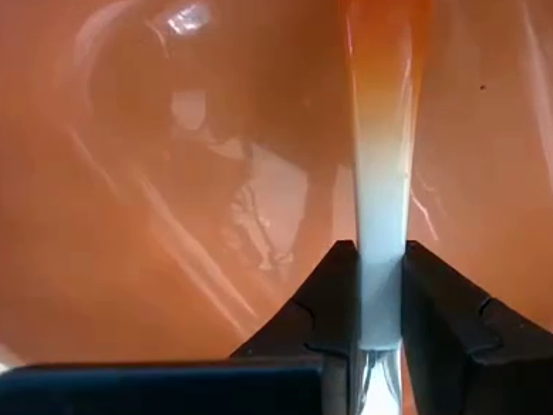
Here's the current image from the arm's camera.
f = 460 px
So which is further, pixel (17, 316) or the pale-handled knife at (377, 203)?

The farther one is pixel (17, 316).

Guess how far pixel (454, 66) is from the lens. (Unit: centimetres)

It's about 11.2 centimetres away.

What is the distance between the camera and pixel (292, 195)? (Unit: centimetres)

Approximately 13.1 centimetres.

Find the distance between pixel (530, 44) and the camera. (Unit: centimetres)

Maybe 11.0 centimetres.

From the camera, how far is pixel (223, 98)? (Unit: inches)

It's 4.5 inches away.

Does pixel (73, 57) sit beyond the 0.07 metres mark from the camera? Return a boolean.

True

